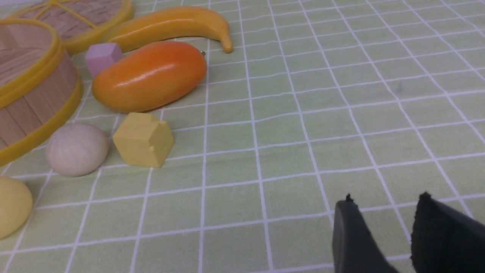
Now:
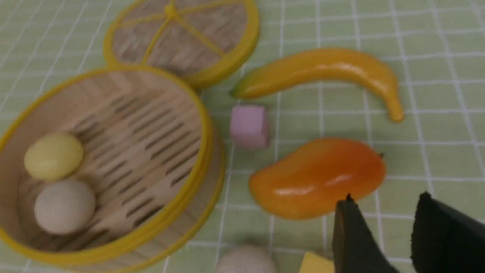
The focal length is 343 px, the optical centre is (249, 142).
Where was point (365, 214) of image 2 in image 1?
[196, 104]
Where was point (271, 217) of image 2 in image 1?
[116, 117]
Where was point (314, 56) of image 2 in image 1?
[165, 13]
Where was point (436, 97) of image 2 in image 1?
[260, 37]
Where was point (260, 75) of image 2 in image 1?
[120, 30]
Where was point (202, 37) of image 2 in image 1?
[78, 16]
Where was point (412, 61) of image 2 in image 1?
[246, 21]
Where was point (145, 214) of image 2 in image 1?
out of view
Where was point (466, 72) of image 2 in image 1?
[283, 23]
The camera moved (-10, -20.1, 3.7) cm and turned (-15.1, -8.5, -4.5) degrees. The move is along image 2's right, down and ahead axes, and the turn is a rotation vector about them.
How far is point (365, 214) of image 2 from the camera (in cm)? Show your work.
Same point in image 1: (196, 104)
Lens distortion: small
Without the rotation = (196, 104) rotated by (15.1, 8.5, 4.5) degrees = (253, 6)
Disparity in y = 6 - 214 = -208 px
Pixels from centre = 6 - 142 = -136 px
Depth = (focal length * move down - pixels from centre * move ahead) / disparity = (343 * (-20.1) - (-136) * 3.7) / (-208) = (-6894.3 - (-503.2)) / (-208) = -6391.1 / (-208) = 30.7 cm
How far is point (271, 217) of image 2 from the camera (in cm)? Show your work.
Same point in image 1: (116, 117)
Lens distortion: small
Without the rotation = (116, 117) rotated by (15.1, 8.5, 4.5) degrees = (172, 17)
Disparity in y = 17 - 217 = -200 px
Pixels from centre = 17 - 142 = -125 px
Depth = (focal length * move down - pixels from centre * move ahead) / disparity = (343 * (-20.1) - (-125) * 3.7) / (-200) = (-6894.3 - (-462.5)) / (-200) = -6431.8 / (-200) = 32.2 cm
